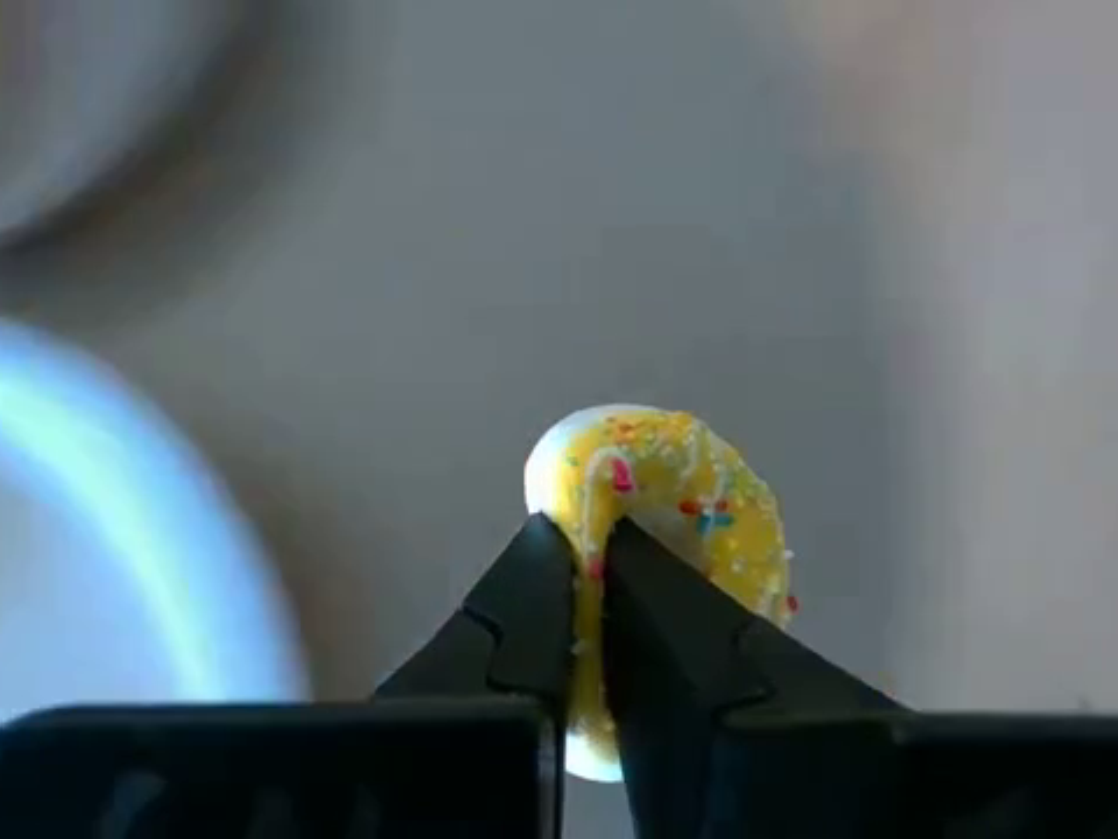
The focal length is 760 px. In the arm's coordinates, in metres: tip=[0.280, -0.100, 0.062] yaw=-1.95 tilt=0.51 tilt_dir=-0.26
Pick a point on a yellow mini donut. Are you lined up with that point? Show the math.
Yellow mini donut: pixel (634, 462)
Where the gripper would land: (594, 552)
Offset right in the image ≈ 0.005 m
Offset up in the image ≈ 0.013 m
Image right, in the arm's axes = (cos(yaw), sin(yaw)) = (cos(-1.95), sin(-1.95)) = (-0.370, -0.929)
Image up, in the arm's axes = (-sin(yaw), cos(yaw)) = (0.929, -0.370)
Move = offset right * image right + offset up * image up = 0.005 * (-0.370, -0.929) + 0.013 * (0.929, -0.370) = (0.010, -0.009) m
New position = tip + move = (0.280, -0.100) + (0.010, -0.009) = (0.290, -0.109) m
Distance to move = sqrt(0.010^2 + (-0.009)^2) = 0.013 m
Lined up (within 0.02 m)? 0.013 < 0.02, so yes
